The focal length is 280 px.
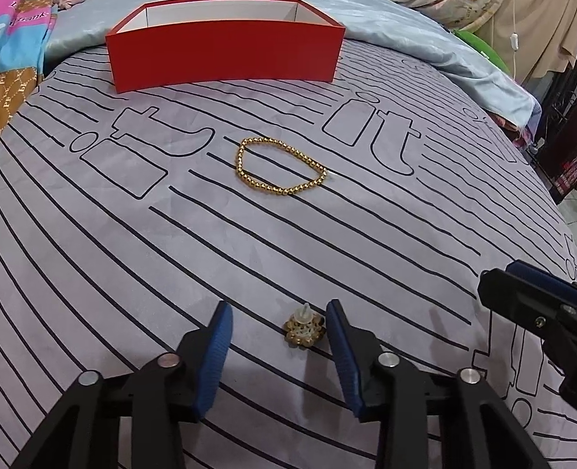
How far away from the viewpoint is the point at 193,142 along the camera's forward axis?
0.605ft

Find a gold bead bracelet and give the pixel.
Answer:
(281, 167)

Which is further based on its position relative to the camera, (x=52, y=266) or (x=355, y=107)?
(x=355, y=107)

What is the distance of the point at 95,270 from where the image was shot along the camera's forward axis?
124 millimetres

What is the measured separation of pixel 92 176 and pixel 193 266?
0.104m

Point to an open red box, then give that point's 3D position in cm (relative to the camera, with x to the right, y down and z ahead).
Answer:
(225,45), at (-5.6, -17.3, 21.0)

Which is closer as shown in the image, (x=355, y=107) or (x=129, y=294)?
(x=129, y=294)

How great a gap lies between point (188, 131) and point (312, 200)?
0.353ft

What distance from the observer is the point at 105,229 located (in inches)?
5.42

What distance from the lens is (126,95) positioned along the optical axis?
0.696 ft

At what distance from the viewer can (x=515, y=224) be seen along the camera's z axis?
19.7 centimetres

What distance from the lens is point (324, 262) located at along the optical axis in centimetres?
15.0

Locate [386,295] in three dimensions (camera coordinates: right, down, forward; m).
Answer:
(0.054, 0.033, 0.145)

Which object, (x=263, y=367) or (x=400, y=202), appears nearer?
(x=263, y=367)

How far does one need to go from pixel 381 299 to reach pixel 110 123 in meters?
0.241

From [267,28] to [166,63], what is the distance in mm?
99

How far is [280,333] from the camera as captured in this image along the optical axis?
4.94 inches

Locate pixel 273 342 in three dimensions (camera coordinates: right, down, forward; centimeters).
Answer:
(-0.7, 5.0, 12.3)

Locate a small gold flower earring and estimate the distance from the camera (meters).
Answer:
(304,331), 0.125 meters

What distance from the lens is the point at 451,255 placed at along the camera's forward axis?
0.166 m
